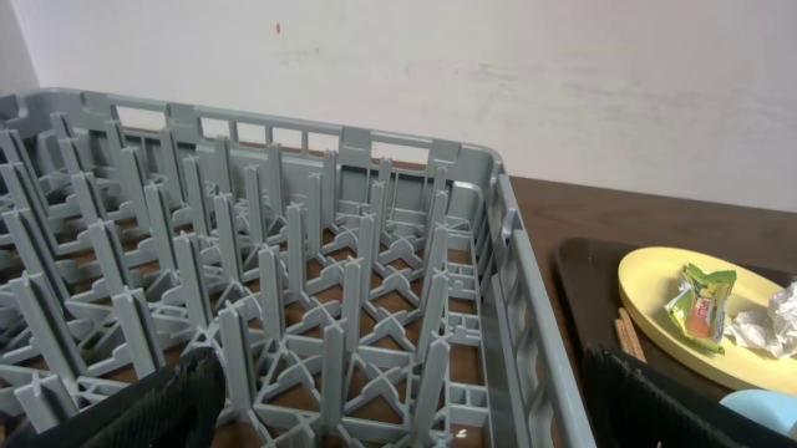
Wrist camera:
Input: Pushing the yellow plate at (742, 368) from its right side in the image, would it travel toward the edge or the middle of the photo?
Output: The middle.
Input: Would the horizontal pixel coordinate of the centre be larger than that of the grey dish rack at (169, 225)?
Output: Yes.
